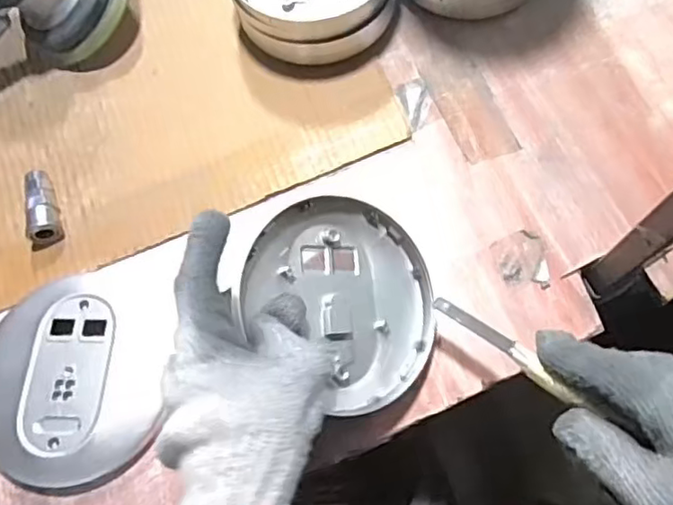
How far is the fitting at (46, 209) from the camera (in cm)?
47.8
